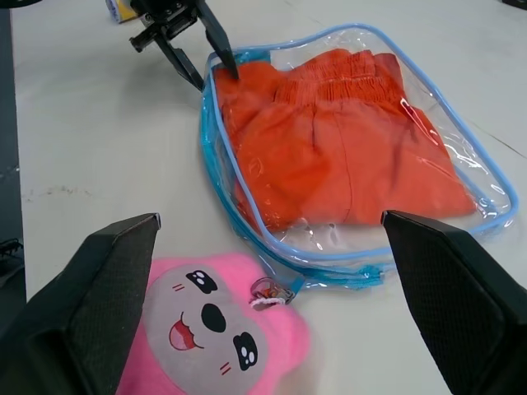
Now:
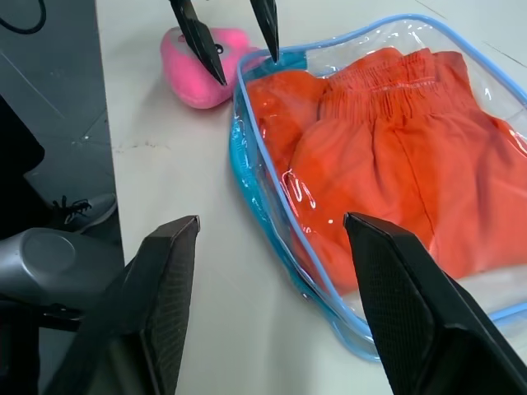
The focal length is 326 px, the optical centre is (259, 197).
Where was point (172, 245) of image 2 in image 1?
on the gripper
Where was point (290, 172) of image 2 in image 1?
moved
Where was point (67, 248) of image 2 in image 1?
out of view
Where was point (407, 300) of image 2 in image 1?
on the gripper
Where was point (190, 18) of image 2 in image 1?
moved
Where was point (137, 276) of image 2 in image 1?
on the gripper
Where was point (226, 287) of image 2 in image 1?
hidden
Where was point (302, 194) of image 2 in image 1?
moved
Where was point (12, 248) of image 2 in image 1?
out of view
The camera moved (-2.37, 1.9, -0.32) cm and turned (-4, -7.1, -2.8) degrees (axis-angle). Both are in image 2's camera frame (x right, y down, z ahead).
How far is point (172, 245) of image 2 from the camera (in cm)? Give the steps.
In image 1: it moves with the camera, so can't triangulate
Depth ≈ 7.3 cm
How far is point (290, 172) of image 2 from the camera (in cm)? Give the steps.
In image 1: it moved, so can't triangulate
Depth ≈ 21.0 cm
